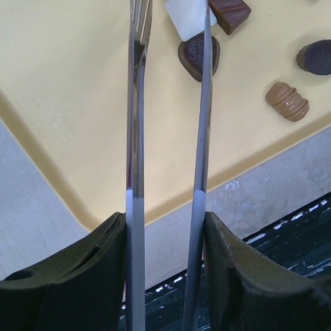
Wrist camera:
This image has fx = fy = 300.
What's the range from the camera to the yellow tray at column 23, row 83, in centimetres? That's 22.7 centimetres.
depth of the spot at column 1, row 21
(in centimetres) The depth is 21.4 centimetres.
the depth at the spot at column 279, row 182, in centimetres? Its depth is about 25.5 centimetres.
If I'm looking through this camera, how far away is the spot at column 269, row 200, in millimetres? Estimated at 260 millimetres.
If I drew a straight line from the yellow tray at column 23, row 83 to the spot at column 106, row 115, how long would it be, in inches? Around 2.5 inches.
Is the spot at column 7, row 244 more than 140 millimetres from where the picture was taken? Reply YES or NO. YES
